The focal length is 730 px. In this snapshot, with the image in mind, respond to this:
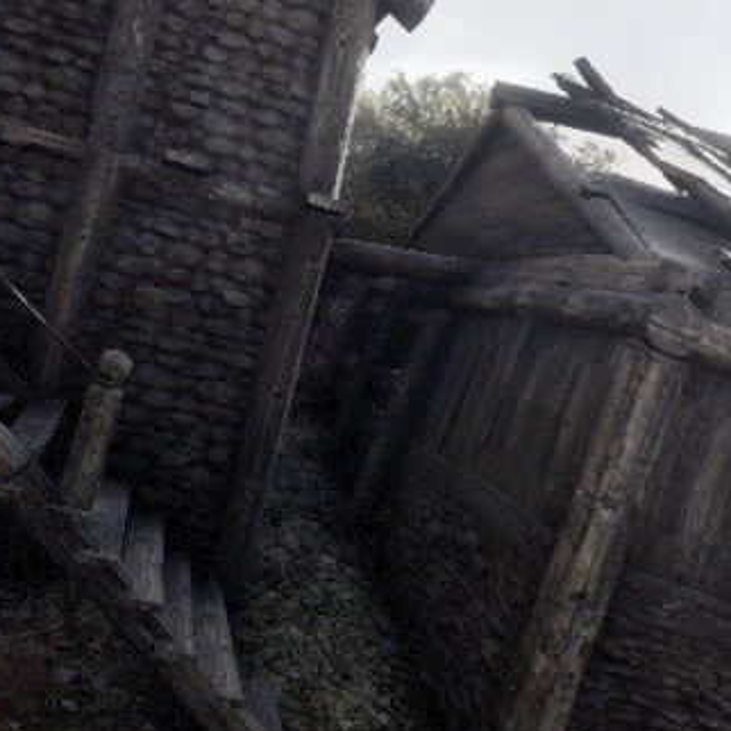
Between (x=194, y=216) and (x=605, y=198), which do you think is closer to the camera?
(x=194, y=216)

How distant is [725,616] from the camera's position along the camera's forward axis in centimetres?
774

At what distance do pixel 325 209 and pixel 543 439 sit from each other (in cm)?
338

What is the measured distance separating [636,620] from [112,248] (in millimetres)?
6434

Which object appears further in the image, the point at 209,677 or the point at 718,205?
the point at 718,205

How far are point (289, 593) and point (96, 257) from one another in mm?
4841

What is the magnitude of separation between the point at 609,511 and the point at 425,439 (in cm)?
410

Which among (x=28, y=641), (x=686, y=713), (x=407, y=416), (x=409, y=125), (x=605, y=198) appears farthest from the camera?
(x=409, y=125)

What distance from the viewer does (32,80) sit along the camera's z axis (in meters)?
7.23

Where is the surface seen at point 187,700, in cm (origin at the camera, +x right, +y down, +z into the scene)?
(-157, 284, 641)

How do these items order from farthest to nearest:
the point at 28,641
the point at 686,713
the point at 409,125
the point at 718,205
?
the point at 409,125, the point at 718,205, the point at 686,713, the point at 28,641

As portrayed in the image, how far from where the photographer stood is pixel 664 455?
24.6ft

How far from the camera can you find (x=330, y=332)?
21415mm

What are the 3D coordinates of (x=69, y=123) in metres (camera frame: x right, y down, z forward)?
(-3.25, -2.65, 7.38)

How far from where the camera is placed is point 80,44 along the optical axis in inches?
289

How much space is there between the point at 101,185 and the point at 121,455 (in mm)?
3063

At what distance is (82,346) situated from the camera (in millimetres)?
7748

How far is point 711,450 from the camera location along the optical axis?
7.64 metres

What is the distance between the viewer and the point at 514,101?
37.4 ft

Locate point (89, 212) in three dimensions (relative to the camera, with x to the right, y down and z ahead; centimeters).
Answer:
(-300, -166, 741)

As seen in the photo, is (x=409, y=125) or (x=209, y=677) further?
(x=409, y=125)

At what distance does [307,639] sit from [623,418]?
14.3ft

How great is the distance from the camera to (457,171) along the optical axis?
12.8 m
